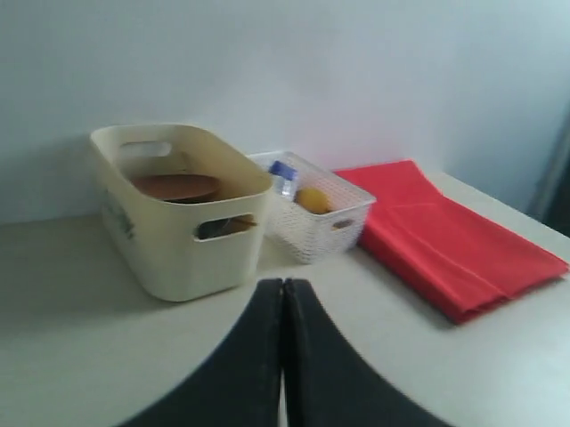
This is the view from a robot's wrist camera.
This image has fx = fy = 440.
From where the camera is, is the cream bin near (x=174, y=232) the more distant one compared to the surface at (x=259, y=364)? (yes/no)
Yes
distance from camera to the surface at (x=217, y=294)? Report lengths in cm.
55.2cm
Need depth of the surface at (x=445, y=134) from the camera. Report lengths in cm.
104.1cm
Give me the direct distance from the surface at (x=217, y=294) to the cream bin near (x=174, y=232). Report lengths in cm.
12.5cm
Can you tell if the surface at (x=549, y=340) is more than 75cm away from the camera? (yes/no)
No
